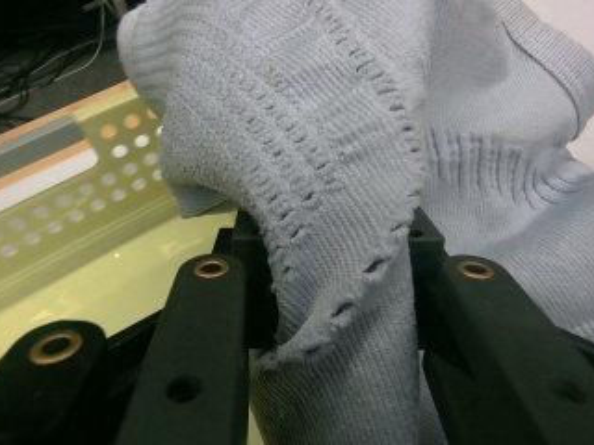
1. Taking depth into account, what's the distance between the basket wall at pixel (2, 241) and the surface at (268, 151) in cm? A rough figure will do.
24 centimeters.
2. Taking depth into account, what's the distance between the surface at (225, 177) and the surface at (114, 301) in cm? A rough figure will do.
20 centimeters.
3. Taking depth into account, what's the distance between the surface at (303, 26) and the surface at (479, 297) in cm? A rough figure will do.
6 centimeters.
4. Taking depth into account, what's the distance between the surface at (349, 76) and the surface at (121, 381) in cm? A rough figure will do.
7 centimeters.
